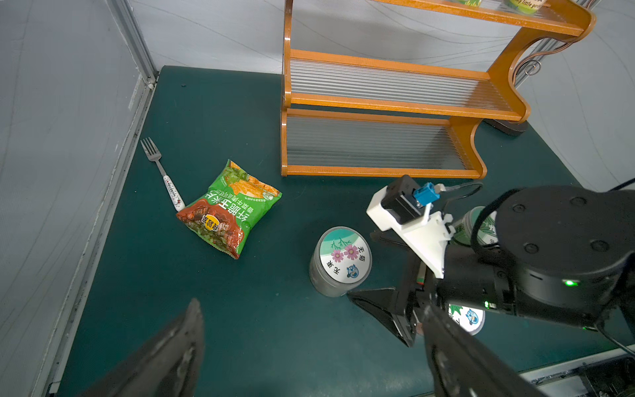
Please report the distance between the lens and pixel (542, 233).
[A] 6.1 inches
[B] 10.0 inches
A
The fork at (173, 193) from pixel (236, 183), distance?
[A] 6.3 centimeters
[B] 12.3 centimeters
B
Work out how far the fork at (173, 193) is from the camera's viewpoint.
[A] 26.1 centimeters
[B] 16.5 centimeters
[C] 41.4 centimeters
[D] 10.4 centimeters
C
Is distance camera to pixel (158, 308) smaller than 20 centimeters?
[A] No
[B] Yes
A
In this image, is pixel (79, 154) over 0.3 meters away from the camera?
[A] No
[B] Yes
B
